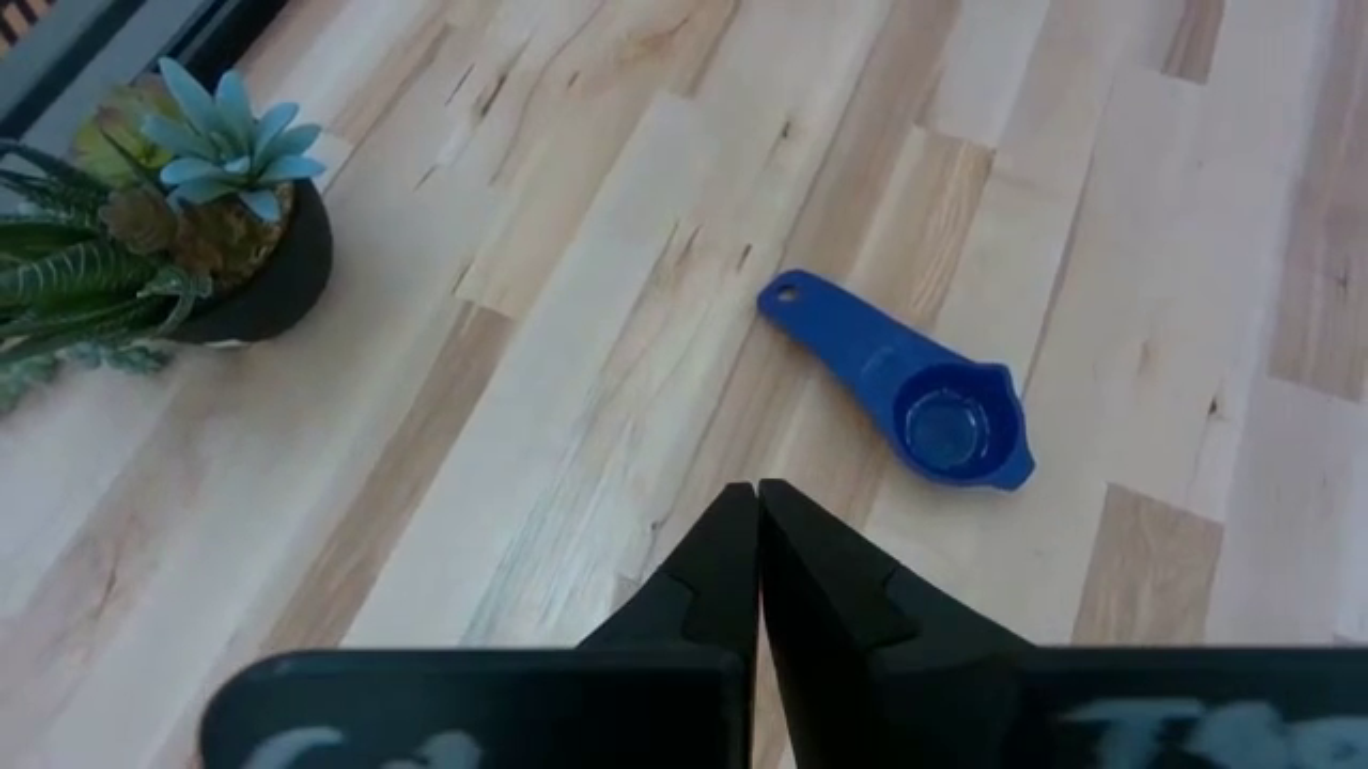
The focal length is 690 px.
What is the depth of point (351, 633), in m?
0.28
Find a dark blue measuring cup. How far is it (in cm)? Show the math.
Location: (937, 398)
Opposite edges: (793, 339), (1030, 453)
Size in pixels = √((1030 - 793)² + (453 - 339)²) = 263 px
True size ≈ 10.5 cm
Depth = focal length · true size / size in pixels = 690 · 10.5 / 263 = 27.5 cm
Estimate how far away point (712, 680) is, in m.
0.04
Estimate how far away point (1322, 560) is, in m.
0.28
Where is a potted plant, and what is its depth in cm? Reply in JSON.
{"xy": [167, 236], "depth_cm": 23.3}
